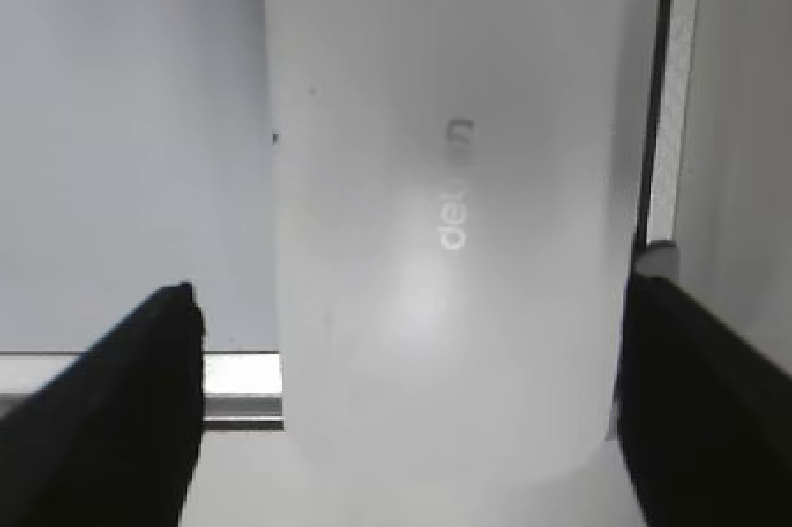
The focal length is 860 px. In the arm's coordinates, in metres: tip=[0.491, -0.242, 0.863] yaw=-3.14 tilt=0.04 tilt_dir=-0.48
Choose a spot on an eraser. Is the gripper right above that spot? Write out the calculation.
Eraser: at (448, 120)
Where the gripper would land: (412, 215)
Offset right in the picture ≈ 0.006 m
Offset up in the picture ≈ 0.018 m
Picture right, in the arm's axes = (cos(yaw), sin(yaw)) = (cos(-3.14), sin(-3.14)) = (-1.000, -0.002)
Picture up, in the arm's axes = (-sin(yaw), cos(yaw)) = (0.002, -1.000)
Move = offset right * picture right + offset up * picture up = 0.006 * (-1.000, -0.002) + 0.018 * (0.002, -1.000) = (-0.006, -0.018) m
Target = tip + move = (0.491, -0.242) + (-0.006, -0.018) = (0.485, -0.260) m
Length of the move = sqrt((-0.006)^2 + (-0.018)^2) = 0.019 m
Lined up (within 0.02 m)? 0.019 < 0.02, so yes
